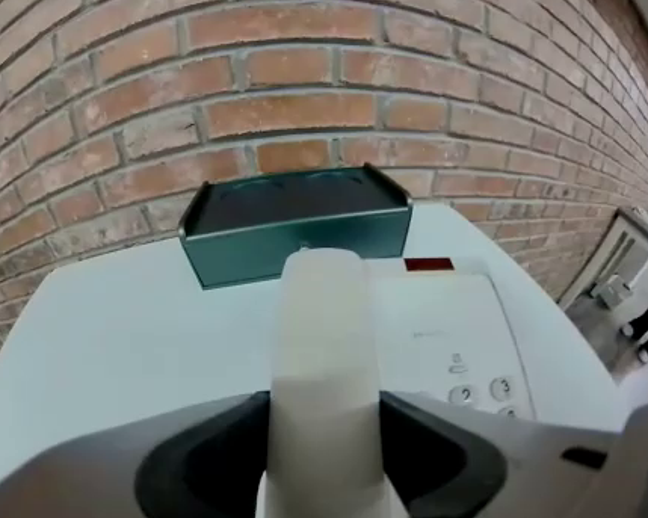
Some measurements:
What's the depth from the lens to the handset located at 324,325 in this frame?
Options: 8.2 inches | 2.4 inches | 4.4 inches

4.4 inches

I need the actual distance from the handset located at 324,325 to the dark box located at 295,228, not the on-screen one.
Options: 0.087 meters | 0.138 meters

0.138 meters

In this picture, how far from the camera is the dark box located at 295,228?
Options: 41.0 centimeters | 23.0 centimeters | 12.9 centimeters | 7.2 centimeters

23.0 centimeters

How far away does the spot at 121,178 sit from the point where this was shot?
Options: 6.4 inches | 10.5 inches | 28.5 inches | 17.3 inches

10.5 inches

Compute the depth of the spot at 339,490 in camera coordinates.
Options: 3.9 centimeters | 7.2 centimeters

7.2 centimeters

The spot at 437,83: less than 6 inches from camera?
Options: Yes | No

No

